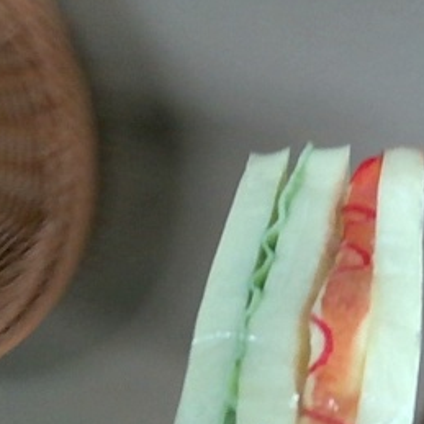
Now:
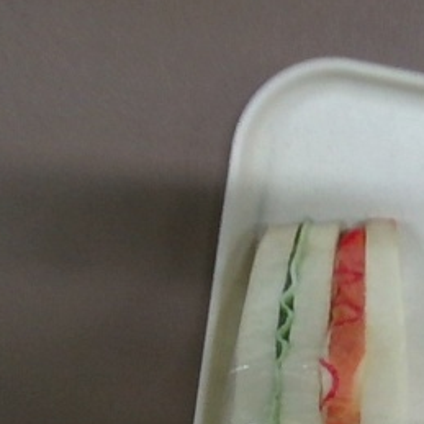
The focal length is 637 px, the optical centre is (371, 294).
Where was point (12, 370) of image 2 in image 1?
hidden
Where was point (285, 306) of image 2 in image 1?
moved
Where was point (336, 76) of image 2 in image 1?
out of view
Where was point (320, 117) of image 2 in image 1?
out of view
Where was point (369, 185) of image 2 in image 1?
out of view
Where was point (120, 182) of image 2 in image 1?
out of view
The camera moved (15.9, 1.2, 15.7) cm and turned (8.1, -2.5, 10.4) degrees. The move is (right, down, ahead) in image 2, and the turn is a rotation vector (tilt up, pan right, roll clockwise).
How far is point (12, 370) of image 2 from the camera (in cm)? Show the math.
Match in image 1: hidden, so can't triangulate
Depth ≈ 24.1 cm
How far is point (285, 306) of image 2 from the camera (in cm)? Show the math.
Match in image 1: it moved, so can't triangulate
Depth ≈ 19.1 cm
